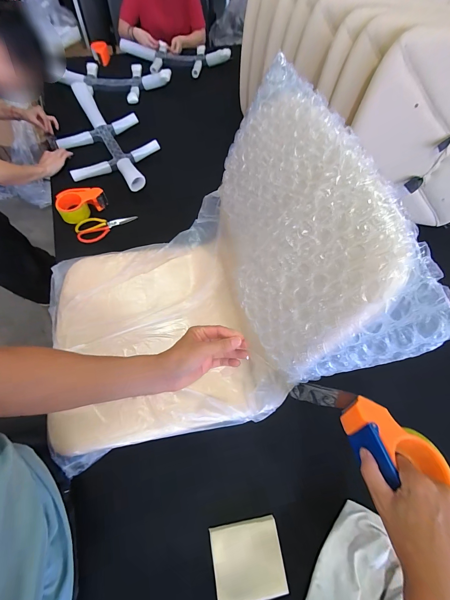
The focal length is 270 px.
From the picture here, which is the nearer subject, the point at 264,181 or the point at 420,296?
the point at 420,296

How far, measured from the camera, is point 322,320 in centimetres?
32.1

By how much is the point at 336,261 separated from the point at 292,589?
54.4cm

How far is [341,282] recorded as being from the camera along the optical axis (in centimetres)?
30.6

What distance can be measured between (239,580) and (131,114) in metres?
1.44

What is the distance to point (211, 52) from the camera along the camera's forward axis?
1484mm

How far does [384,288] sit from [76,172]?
106.7 centimetres

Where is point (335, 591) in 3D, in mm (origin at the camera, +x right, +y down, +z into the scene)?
(179, 469, 438)

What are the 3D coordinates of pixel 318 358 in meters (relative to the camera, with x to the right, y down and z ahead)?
(0.116, 0.073, 0.336)

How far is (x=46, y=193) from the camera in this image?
1.79 metres

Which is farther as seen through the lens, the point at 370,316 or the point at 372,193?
the point at 372,193

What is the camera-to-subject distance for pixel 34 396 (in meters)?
0.35

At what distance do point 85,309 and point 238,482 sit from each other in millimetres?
526

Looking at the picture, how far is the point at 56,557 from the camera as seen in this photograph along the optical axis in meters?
0.39

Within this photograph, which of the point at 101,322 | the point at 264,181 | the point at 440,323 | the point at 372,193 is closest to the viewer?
the point at 440,323

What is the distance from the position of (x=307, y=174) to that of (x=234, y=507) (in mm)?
628

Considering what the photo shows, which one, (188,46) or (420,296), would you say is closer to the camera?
(420,296)

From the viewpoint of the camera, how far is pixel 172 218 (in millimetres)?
866

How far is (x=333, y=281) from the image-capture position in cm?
31.7

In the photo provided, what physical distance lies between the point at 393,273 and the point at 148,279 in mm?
569

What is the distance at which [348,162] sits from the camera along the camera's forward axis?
342 millimetres

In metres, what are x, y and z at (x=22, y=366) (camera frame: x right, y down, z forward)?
(-0.264, 0.087, 0.354)

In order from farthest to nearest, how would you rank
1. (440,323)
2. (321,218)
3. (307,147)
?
(307,147) → (321,218) → (440,323)
